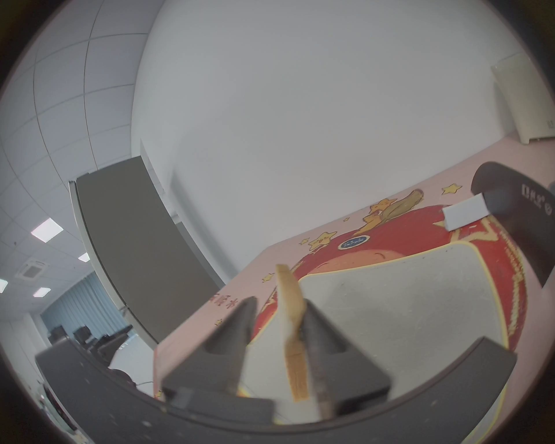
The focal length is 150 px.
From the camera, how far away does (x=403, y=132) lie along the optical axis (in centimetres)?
23.2

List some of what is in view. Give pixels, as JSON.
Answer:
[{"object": "bread", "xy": [291, 311]}]

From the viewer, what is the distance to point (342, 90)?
257 millimetres
